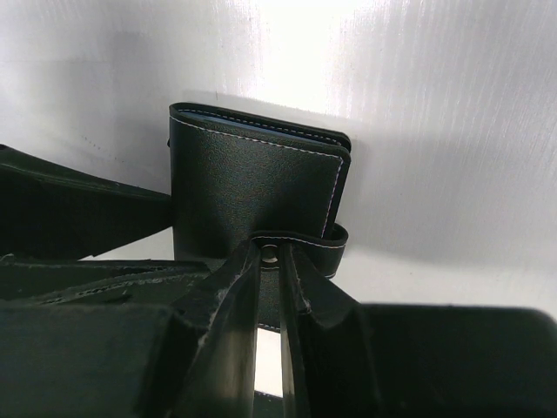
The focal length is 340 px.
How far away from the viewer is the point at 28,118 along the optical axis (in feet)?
0.588

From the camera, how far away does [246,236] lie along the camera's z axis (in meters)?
0.153

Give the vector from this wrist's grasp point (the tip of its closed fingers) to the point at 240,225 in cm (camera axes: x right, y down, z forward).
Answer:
(-1.3, -1.0, 0.2)

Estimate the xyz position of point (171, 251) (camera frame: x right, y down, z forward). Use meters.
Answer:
(-0.061, 0.026, 0.198)

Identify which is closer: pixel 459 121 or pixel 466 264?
pixel 459 121

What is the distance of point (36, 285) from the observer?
3.89 inches

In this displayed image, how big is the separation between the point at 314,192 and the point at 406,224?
0.045 meters

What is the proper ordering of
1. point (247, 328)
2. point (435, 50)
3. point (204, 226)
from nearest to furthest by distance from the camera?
point (247, 328)
point (435, 50)
point (204, 226)

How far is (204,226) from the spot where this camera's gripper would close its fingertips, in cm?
3.3

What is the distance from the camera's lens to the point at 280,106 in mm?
139

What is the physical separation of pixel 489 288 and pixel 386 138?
0.085m

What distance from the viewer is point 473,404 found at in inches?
1.09

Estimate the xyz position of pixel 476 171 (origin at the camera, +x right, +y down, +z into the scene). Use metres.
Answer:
(0.077, -0.014, 0.130)

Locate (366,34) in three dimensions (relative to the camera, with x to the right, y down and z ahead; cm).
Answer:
(3.2, -6.0, 11.8)

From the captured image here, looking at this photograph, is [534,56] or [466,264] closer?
[534,56]

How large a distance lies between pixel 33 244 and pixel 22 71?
87mm

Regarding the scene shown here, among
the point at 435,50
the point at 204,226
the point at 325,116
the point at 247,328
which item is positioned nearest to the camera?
the point at 247,328

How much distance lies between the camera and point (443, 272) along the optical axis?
6.10 inches

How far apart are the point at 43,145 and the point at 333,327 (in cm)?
20.3

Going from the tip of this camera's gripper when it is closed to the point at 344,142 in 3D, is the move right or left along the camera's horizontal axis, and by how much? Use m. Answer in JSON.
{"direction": "right", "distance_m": 0.030}

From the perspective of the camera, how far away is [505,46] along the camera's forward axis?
0.358 ft

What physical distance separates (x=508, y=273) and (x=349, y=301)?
106mm

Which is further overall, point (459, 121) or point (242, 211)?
point (242, 211)

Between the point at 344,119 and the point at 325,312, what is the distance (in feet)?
0.280

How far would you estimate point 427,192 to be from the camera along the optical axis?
0.457 ft

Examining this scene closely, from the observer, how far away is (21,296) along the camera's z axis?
9.5 cm

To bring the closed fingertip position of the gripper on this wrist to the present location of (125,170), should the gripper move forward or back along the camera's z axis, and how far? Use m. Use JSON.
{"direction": "forward", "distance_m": 0.029}
